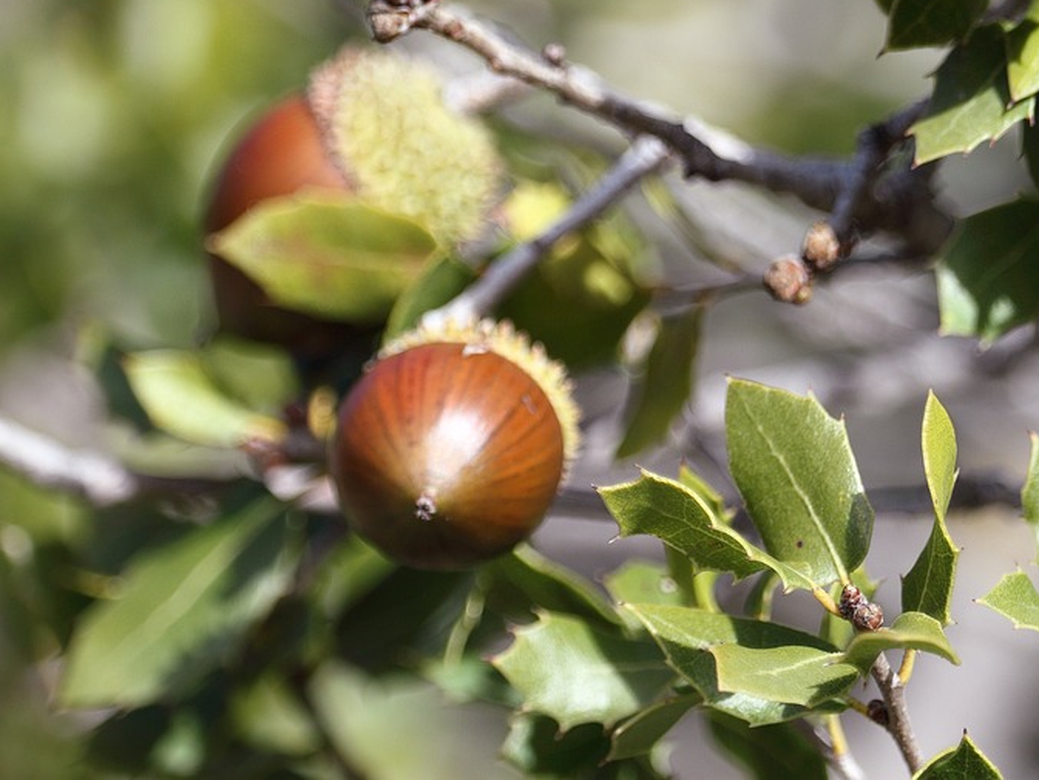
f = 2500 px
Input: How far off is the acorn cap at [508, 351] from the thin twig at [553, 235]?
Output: 0.4 in
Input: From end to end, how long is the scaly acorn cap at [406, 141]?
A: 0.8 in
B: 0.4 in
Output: A
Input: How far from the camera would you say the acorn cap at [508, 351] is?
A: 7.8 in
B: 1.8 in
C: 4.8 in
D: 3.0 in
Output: A
